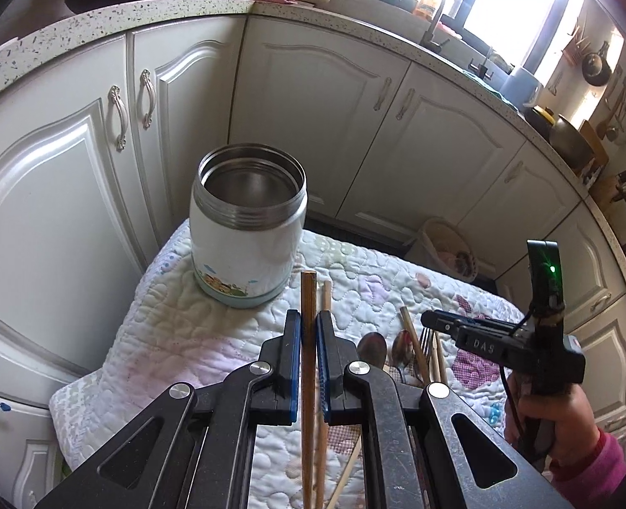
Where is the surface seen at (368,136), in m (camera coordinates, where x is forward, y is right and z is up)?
(0.719, 0.171, 0.360)

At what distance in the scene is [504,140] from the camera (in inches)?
23.44

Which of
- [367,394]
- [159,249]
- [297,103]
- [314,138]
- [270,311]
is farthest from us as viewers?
[314,138]

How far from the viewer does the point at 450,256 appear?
896mm

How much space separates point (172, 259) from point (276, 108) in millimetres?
630

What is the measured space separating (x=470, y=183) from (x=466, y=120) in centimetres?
24.4

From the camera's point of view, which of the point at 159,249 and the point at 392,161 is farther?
the point at 392,161

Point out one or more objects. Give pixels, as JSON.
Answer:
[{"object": "speckled countertop", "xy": [113, 14]}, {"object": "bright window", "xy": [502, 9]}]

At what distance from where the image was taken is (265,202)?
0.676 ft

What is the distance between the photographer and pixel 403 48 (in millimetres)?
464

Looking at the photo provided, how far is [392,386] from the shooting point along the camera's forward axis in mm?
69

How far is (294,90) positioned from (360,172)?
13.68 inches

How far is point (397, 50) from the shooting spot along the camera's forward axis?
473 mm

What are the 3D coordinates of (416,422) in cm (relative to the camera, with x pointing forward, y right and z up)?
(6.2, 3.2, -5.1)

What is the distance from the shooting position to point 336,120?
69.8 cm

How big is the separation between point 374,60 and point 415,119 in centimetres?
20.9

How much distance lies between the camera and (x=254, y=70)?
0.594 m

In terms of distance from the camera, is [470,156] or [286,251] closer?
[286,251]
